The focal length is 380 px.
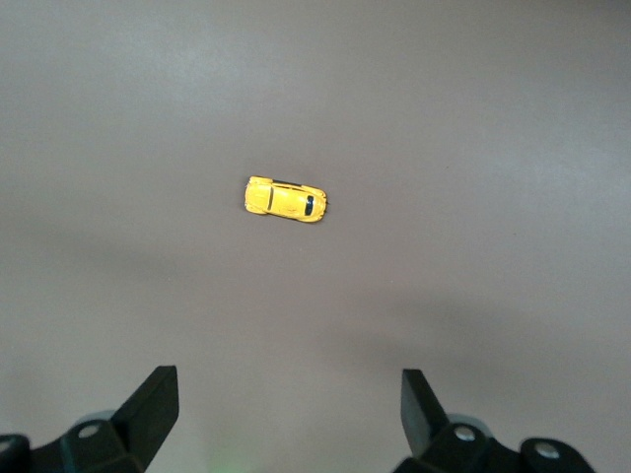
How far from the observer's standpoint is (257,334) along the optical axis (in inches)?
21.78

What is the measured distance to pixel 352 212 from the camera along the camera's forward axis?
1.694ft

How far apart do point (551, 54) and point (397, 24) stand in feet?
0.64

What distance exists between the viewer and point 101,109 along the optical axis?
506mm

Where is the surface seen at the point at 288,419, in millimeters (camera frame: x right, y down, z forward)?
(-45, 275, 575)

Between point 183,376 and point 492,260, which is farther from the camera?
point 183,376

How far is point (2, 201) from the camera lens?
53.4 centimetres

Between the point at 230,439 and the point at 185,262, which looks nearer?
the point at 185,262

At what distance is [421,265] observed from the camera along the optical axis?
0.52 meters

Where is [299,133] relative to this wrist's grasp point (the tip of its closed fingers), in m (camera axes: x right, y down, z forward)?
(-0.014, -0.197, 0.338)

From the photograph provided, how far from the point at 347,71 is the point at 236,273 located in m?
0.31

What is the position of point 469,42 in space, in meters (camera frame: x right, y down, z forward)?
(0.189, -0.244, 0.472)

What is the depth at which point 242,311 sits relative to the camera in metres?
0.55

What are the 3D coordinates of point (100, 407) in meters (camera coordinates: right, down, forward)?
(-0.338, 0.263, 0.586)

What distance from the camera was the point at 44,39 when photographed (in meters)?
0.49

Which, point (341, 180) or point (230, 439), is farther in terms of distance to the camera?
point (230, 439)

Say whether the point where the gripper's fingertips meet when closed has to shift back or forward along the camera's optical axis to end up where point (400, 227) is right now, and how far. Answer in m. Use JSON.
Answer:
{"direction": "forward", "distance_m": 0.353}

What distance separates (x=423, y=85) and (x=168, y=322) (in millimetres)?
482

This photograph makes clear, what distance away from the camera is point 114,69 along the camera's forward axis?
1.630 ft

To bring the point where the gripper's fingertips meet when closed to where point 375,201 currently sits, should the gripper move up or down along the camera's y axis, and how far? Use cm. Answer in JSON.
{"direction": "up", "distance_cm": 10.9}

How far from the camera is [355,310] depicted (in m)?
0.54

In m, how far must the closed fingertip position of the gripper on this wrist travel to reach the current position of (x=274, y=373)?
0.43

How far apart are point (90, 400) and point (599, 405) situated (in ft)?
2.50

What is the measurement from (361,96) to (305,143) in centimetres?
9.4

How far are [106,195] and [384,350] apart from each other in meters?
0.45
